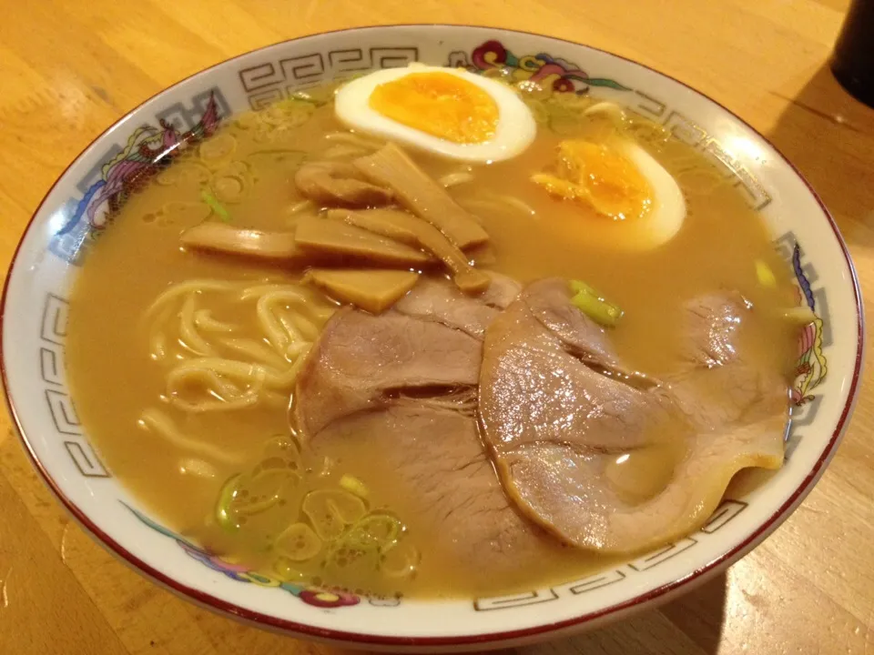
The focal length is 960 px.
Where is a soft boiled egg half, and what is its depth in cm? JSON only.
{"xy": [438, 113], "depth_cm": 26.8}
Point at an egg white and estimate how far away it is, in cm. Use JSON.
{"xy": [389, 129], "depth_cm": 26.9}
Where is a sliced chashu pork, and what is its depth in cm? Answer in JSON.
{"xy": [611, 414], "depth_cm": 19.7}
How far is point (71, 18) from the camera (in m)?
0.322
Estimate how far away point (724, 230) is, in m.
0.244
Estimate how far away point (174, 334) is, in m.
0.220
